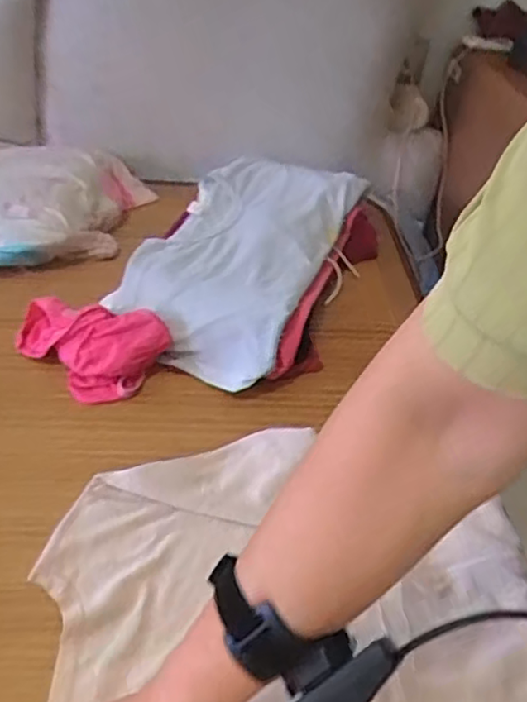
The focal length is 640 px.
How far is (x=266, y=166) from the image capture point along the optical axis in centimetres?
109.3

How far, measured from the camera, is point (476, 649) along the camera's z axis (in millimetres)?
551

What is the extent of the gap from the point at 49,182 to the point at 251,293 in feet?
1.243

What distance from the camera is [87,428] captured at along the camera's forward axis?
0.711m

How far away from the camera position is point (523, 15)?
1.267m

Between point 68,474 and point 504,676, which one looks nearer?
point 504,676

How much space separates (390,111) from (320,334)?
580 millimetres

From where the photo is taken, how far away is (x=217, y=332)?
2.518ft

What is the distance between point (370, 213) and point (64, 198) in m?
0.488

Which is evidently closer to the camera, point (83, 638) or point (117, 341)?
point (83, 638)

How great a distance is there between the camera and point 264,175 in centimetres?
106.2

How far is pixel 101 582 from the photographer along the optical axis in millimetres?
570

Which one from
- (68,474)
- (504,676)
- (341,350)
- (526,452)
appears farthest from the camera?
(341,350)

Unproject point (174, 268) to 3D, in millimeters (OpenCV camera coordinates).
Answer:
(-115, -106, 826)

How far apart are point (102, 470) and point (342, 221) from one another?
0.550 m

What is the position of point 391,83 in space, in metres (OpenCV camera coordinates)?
(0.246, -0.514, 1.237)

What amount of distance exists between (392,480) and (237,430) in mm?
440

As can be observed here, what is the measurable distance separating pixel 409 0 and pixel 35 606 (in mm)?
1094

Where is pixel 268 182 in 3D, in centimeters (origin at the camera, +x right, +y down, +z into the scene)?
(0.8, -27.4, 104.4)

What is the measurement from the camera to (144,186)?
1120mm

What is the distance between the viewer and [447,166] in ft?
4.205

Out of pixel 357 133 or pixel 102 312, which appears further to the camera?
pixel 357 133

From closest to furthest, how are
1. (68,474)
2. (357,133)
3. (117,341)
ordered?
(68,474), (117,341), (357,133)
